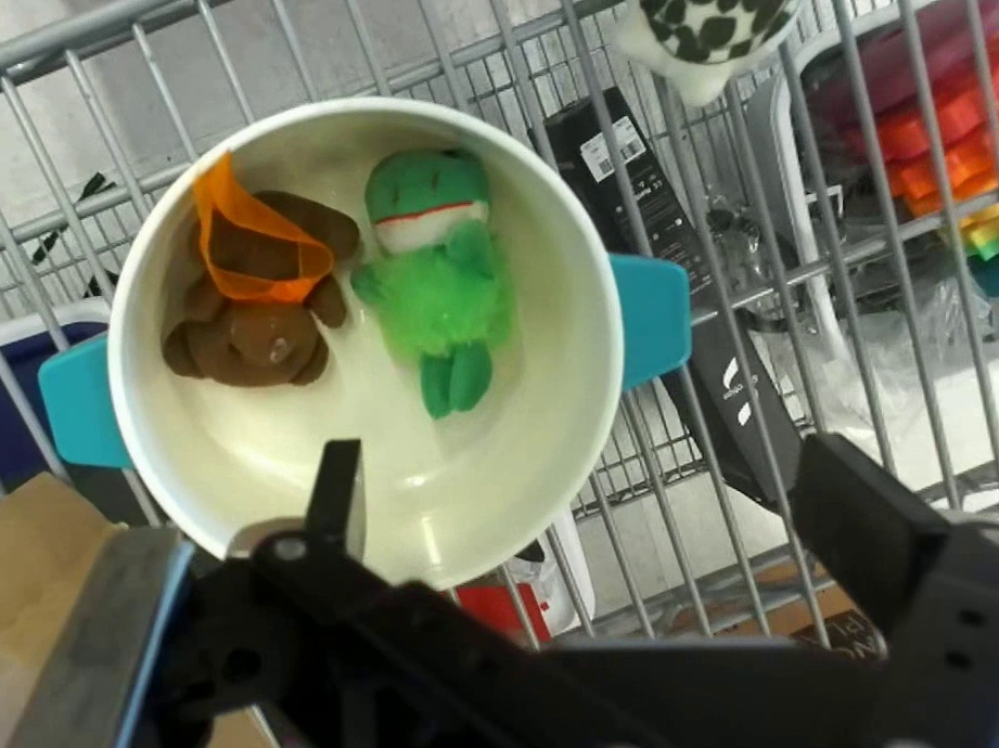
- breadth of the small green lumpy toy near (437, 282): 4 cm
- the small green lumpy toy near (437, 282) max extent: 7 cm
